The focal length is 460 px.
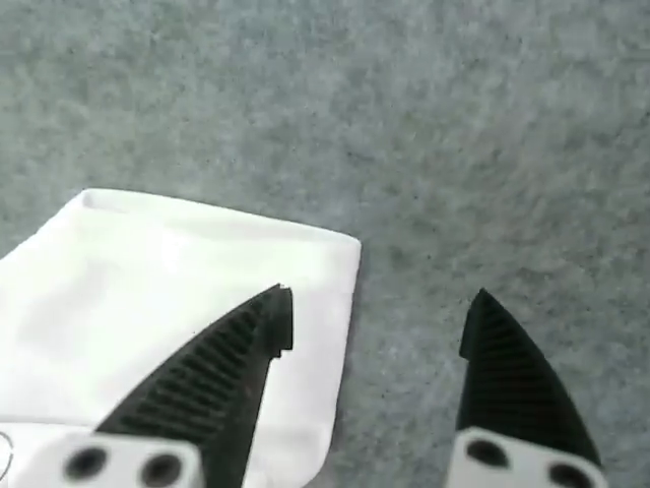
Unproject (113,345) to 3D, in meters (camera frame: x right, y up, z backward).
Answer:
(-0.070, -0.036, -0.158)

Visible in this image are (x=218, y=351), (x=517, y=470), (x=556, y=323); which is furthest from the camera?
(x=556, y=323)

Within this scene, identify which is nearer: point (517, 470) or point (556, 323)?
point (517, 470)

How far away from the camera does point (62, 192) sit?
0.479 ft

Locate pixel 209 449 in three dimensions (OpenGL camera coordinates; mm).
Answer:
(-18, -35, -77)

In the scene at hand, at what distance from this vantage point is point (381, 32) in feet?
0.421

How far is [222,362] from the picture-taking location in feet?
0.316

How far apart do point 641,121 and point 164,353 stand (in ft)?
0.534

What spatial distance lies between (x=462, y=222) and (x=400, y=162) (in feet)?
0.087

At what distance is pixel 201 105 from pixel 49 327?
0.303 ft

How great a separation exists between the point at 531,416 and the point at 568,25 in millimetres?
102

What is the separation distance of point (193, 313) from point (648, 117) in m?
0.148

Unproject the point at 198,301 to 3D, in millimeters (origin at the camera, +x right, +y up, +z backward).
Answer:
(-40, -21, -152)

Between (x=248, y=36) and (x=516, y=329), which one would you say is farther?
(x=248, y=36)

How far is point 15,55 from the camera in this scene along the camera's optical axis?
5.35 inches

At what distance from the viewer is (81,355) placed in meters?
0.160

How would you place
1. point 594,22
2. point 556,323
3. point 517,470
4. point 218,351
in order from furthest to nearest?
point 556,323, point 594,22, point 218,351, point 517,470

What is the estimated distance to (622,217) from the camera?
5.41 inches

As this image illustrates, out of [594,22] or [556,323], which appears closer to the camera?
[594,22]

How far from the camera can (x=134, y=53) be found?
0.440ft

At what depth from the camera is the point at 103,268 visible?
0.151 m

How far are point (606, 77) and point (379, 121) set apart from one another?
0.063 m

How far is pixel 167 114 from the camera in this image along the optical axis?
0.138m
